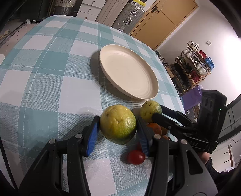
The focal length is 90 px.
Query: Depth to the yellow-green citrus at (x=118, y=124), please. Give it in meters. Tell me briefly.
Result: About 0.100 meters from the camera.
Query: Depth to the red tomato at (x=136, y=157), please. Give it in meters. Tell me briefly.
Result: About 0.147 meters from the camera.
Query: Depth to the spot at pixel (x=112, y=62), please. Give it in meters. Tell me briefly.
Result: About 0.282 meters from the camera.
Query: Depth to the spot at pixel (x=192, y=97), please. Give it in meters. Tell me briefly.
Result: About 1.372 meters from the camera.
Query: Depth to the spot at pixel (x=66, y=40), please. Give it in meters. Tell me briefly.
Result: About 0.236 meters from the camera.
Query: Depth to the spot at pixel (x=130, y=109), please. Give it in meters. Tell me briefly.
Result: About 0.232 meters from the camera.
